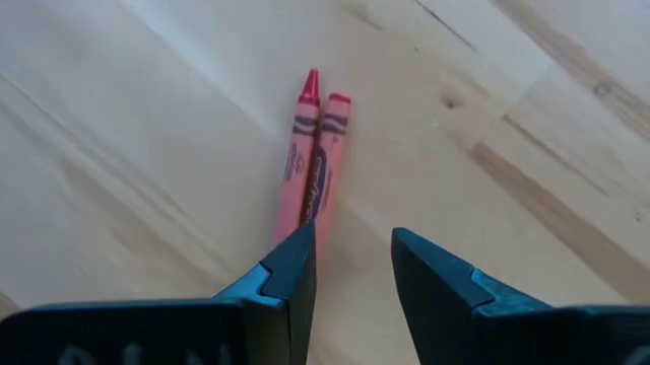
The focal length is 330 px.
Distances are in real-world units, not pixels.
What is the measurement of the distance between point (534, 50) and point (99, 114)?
0.551 feet

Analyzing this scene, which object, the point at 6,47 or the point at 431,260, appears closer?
the point at 431,260

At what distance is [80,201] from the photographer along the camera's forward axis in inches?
5.46

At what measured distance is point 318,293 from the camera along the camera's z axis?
0.13 m

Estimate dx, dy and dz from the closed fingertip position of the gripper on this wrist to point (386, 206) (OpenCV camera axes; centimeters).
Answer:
(1.0, -1.0, 1.7)

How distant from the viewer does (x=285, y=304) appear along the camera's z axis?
60 mm

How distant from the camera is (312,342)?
0.14 m

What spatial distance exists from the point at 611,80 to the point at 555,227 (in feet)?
0.18

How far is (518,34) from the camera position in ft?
0.38

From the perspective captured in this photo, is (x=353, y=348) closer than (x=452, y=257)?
No

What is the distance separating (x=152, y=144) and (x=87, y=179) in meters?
0.03

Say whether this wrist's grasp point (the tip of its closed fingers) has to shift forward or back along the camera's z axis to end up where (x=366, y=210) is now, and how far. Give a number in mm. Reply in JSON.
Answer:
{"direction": "forward", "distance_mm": 18}

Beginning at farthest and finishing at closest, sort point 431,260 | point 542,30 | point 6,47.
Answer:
1. point 6,47
2. point 542,30
3. point 431,260

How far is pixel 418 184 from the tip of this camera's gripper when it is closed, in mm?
32

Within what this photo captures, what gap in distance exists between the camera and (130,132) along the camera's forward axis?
133 millimetres

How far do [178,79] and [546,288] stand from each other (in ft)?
0.53

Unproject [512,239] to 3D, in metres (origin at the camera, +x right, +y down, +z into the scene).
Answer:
(0.067, 0.021, 0.122)

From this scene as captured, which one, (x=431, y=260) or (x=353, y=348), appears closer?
(x=431, y=260)

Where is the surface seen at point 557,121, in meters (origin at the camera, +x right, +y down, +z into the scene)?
(0.080, -0.022, 0.116)

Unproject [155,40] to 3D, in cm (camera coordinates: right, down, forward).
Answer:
(-6.8, -5.6, 12.8)

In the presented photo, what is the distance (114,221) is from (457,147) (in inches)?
5.58

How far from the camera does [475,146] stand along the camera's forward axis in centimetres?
12.0

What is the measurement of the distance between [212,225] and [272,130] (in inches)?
1.81

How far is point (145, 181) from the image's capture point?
0.14 metres

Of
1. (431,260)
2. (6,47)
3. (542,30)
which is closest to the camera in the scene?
(431,260)

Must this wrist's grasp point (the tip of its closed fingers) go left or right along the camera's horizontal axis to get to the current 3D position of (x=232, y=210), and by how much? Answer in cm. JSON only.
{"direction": "left", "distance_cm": 5.0}

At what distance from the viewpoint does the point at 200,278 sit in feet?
0.45
